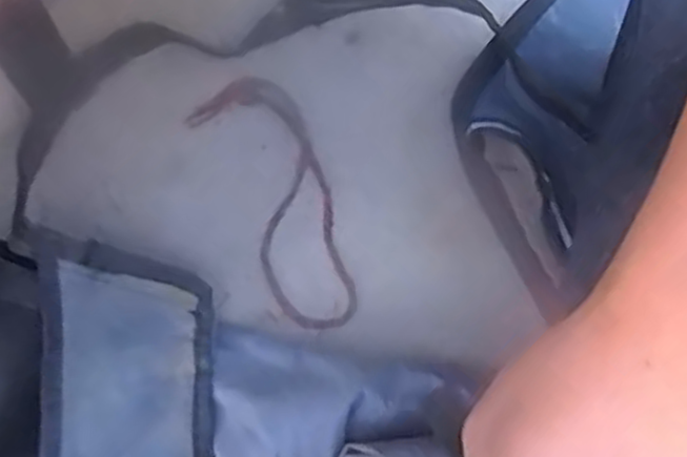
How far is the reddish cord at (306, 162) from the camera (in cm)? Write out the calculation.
Opposite edges: (227, 84), (346, 323)
True size ~ 19.3 cm
Apparent size = sqrt((346 - 227)**2 + (323 - 84)**2) = 267 px
Focal length ~ 780 px
Depth = focal length * true size / apparent size = 780 * 19.3 / 267 = 56.4 cm
